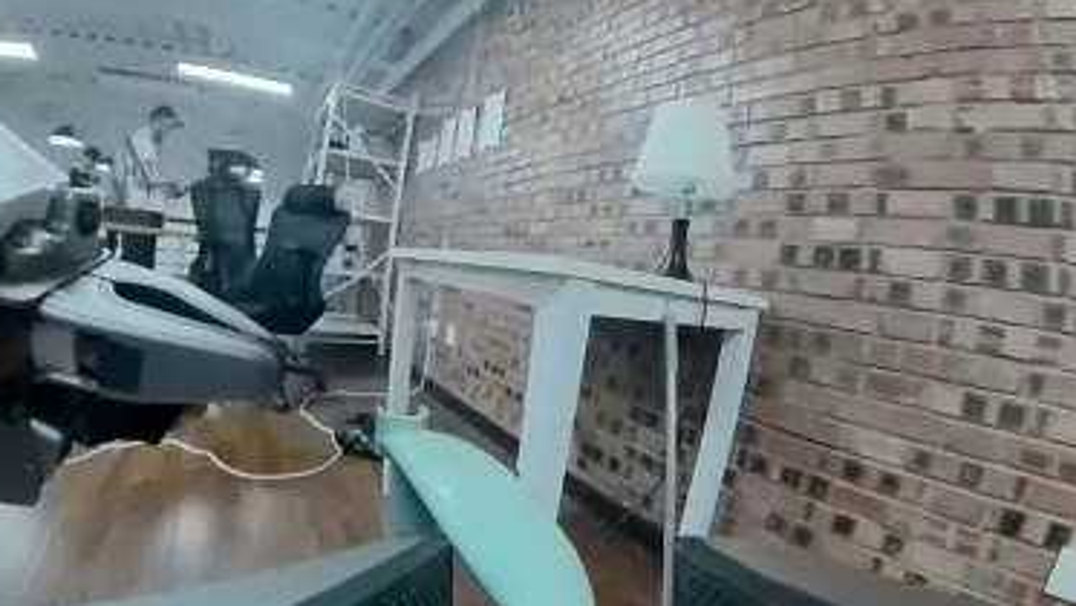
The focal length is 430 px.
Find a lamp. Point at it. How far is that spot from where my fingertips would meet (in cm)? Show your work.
Where the fingertips would meet: pixel (536, 537), depth ≈ 10.7 cm
Lamp: pixel (685, 160), depth ≈ 77.6 cm
Ahead = object depth - fingertip depth = 77.6 - 10.7 = 66.9 cm
Right of the fingertips ≈ 23.6 cm
Down from the fingertips ≈ -37.9 cm
Total distance = sqrt(ahead^2 + right^2 + down^2) = sqrt(66.9^2 + 23.6^2 + (-37.9)^2) = 80.4 cm
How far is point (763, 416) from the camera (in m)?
0.94
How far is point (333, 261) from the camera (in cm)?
310.8
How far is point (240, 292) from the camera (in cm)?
192.4
